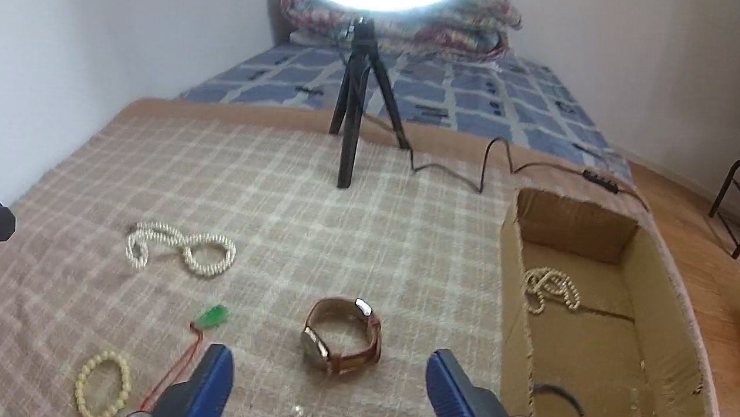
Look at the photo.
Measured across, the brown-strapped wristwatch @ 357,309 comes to 5.6 centimetres.
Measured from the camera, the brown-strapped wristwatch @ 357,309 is 27.7 centimetres away.
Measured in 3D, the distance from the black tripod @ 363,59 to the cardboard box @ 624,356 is 41.6 centimetres.
